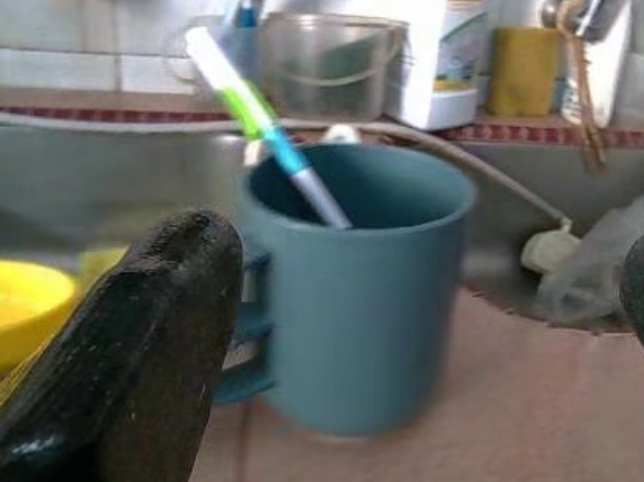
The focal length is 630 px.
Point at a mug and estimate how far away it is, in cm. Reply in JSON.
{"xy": [347, 282], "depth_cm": 20.0}
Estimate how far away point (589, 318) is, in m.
0.55
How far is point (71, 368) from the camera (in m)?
0.06
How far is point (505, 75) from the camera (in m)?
0.66
